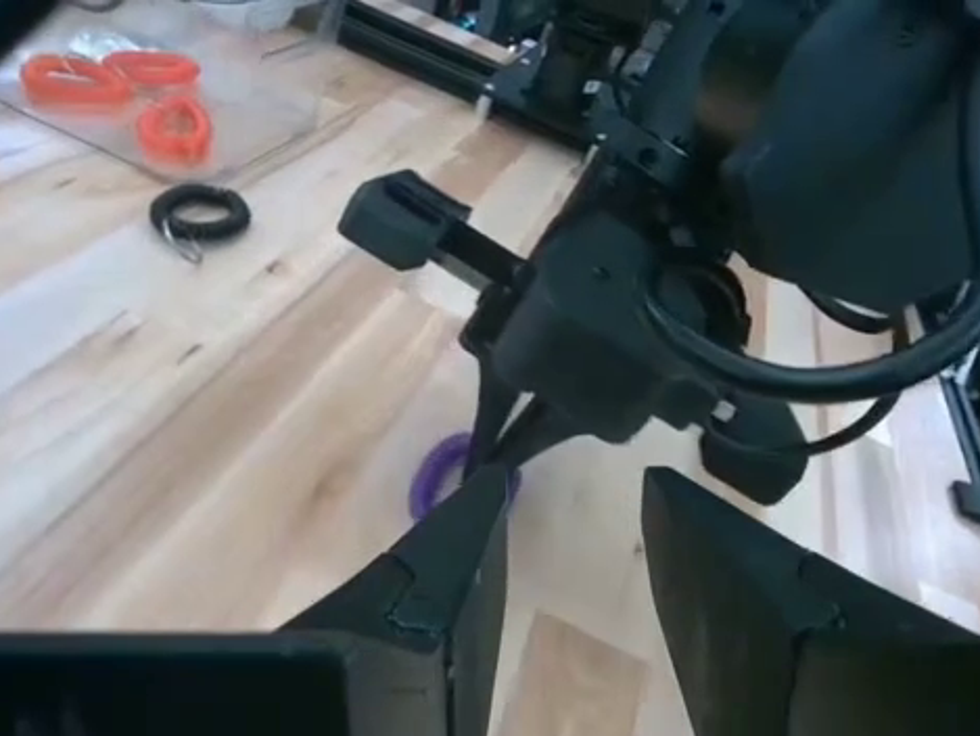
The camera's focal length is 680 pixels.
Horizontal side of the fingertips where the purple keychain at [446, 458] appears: left
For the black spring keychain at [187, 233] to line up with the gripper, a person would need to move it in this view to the right.
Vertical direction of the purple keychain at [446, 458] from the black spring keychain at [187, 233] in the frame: down
